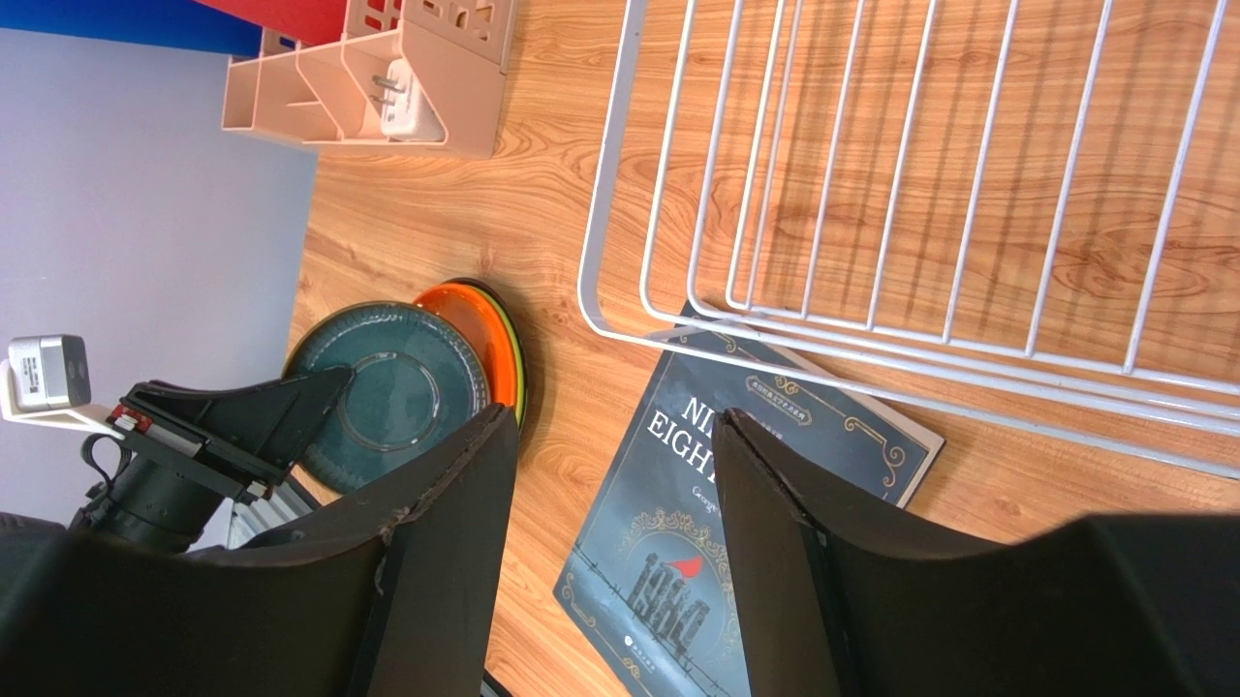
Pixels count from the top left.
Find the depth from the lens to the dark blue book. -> 34.9 cm.
